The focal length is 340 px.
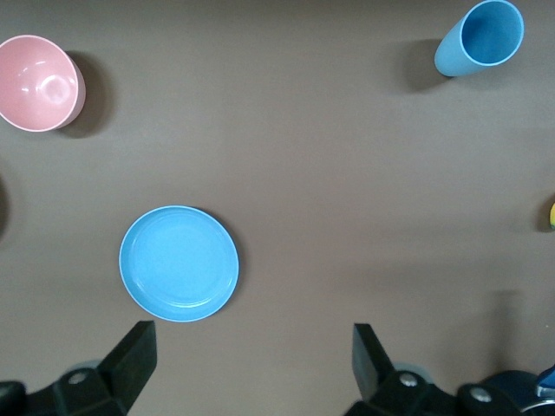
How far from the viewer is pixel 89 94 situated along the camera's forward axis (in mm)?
534

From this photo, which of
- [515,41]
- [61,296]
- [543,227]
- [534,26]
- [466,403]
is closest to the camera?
[466,403]

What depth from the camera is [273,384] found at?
0.597 metres

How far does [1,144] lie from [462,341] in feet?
2.778

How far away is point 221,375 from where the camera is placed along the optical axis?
597mm

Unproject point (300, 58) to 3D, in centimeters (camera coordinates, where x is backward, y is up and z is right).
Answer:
(-51.7, 23.4, 3.2)

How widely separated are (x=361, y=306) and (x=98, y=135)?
1.709ft

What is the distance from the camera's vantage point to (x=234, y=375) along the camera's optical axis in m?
0.597

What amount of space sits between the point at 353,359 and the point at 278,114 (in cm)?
44.1

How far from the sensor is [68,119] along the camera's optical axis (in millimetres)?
493

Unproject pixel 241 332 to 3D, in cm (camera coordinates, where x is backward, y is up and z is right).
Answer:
(-58.4, -21.5, -6.7)

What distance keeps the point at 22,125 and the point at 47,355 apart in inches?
16.00

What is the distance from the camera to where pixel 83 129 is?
54.3 centimetres

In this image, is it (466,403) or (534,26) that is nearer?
(466,403)

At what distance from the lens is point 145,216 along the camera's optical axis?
0.539 meters

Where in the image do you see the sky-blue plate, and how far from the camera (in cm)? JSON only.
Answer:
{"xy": [179, 263], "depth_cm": 56.7}

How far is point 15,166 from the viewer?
1.820 feet
